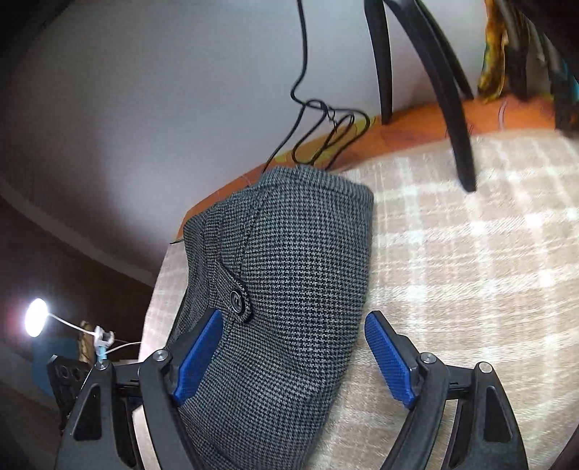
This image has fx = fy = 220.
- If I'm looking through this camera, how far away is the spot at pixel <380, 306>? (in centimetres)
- The spot at pixel <380, 306> lies at roughly 13.2 centimetres from the camera.
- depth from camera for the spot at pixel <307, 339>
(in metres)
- In this image, the depth of the spot at pixel <307, 339> is roughly 0.107 metres.
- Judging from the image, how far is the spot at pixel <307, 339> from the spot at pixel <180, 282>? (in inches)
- A straight line from the spot at pixel <307, 339> to the spot at pixel <180, 282> would be 11.6 inches long.
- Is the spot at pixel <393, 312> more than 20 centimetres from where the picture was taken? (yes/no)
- no
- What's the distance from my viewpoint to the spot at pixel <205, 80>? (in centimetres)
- From the viewpoint of this photo, the spot at pixel <205, 80> is 19.2 centimetres away.
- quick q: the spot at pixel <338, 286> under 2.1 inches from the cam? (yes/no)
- no
